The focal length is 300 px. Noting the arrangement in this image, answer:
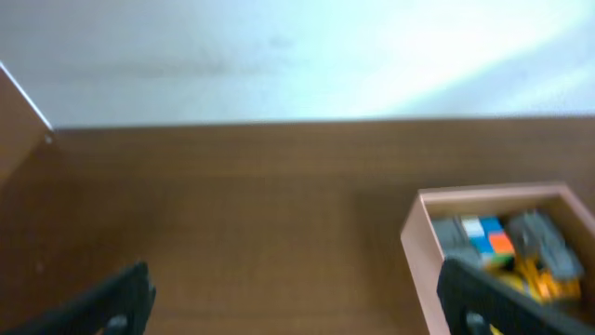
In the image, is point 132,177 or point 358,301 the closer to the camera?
point 358,301

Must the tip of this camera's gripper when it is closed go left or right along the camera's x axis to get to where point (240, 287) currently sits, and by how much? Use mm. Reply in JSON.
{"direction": "left", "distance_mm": 76}

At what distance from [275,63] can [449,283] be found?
0.52m

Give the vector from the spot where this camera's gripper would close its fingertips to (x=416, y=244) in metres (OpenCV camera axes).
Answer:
(0.157, 0.067, 0.299)

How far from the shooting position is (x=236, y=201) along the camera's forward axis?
50.6 cm

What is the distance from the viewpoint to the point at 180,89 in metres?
0.59

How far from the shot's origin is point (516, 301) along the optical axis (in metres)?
0.06

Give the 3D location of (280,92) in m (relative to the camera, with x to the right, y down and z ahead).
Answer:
(-0.033, -0.146, 0.593)

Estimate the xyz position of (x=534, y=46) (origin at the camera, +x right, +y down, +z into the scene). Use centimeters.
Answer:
(41.5, -21.1, 52.4)

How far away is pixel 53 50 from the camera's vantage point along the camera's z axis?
535mm

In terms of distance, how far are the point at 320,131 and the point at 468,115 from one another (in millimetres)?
316

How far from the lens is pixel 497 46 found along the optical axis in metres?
0.52

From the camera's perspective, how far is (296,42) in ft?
1.71

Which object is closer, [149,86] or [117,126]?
[149,86]

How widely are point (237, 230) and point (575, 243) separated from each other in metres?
0.44

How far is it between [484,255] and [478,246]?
0.01 meters

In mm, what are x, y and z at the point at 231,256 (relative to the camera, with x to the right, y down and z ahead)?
(-97, 130, 440)

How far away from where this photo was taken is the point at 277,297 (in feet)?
1.31

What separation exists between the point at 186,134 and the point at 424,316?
1.737 ft

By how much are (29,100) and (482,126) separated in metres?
0.92

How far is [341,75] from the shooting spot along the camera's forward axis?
1.862ft

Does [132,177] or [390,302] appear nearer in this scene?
[390,302]

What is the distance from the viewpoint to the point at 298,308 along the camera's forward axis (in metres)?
0.39

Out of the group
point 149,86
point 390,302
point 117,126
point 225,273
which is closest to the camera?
point 390,302

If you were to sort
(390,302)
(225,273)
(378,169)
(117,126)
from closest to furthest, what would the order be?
(390,302)
(225,273)
(378,169)
(117,126)

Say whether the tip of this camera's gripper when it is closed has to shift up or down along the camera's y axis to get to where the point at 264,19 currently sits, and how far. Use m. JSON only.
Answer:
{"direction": "up", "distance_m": 0.277}

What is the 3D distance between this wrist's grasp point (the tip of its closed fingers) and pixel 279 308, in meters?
0.33
